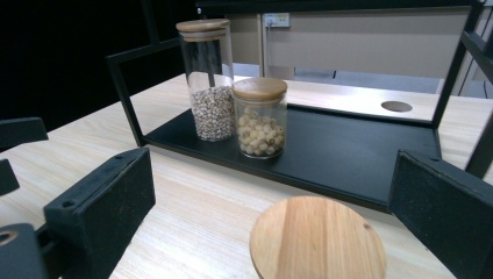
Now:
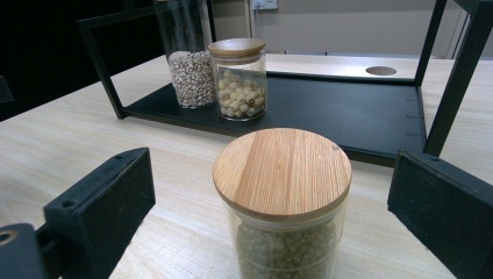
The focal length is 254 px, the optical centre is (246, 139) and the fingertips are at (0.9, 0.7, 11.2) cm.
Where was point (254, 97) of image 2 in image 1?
[273, 136]
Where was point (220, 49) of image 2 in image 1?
[244, 91]
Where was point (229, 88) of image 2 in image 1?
[249, 126]
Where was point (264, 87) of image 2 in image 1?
[283, 126]
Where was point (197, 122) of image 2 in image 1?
[216, 158]
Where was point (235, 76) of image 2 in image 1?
[255, 112]
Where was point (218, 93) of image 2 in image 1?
[237, 129]
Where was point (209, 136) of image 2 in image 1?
[228, 172]
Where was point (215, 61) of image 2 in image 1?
[238, 100]
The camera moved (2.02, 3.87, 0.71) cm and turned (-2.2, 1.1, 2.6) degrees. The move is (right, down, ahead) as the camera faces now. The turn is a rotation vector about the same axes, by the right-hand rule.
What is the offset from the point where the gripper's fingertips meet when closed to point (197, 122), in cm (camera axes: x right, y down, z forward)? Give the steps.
Same point in image 1: (216, 158)
Lens distortion: small
Corrected for the turn = (216, 158) rotated by (2.2, -1.1, -2.6) degrees = (212, 150)
Shift in y = 150 - 122 = 28 px
Pixels from centre = 150 - 139 = 11 px
Depth = (focal length * move down - pixels from centre * move ahead) / shift = (254 * 3.87 - 11 * 0.71) / 28 = (982.98 - 7.81) / 28 = 975.17 / 28 = 34.8 cm
Right of the camera = (x - centre x) * depth / focal length = (197 - 246) * 34.8 / 254 = -6.7 cm
Down from the camera = (y - centre y) * depth / focal length = (122 - 139) * 34.8 / 254 = -2.3 cm
Offset = (right, down, depth) - fingertips = (-6.7, -2.3, 34.8) - (0.9, 0.7, 11.2) = (-7.6, -3.0, 23.6) cm
If I closed now, would that point be between the fingertips? no
